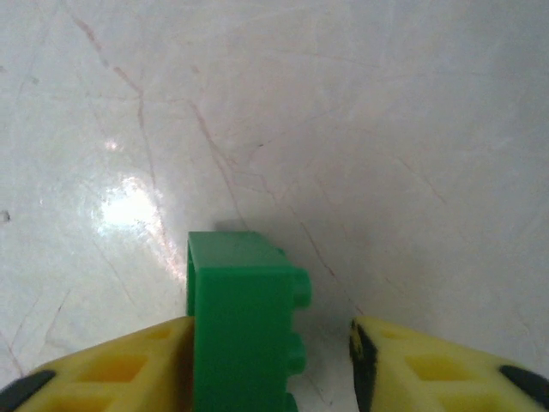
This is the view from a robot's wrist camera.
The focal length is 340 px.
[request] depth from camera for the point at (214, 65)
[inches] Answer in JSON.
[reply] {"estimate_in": 3.6}
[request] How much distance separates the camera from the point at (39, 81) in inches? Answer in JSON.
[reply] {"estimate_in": 3.9}
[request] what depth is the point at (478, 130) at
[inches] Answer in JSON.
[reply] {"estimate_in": 3.3}
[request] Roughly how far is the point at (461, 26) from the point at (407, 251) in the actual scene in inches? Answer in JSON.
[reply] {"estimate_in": 2.2}
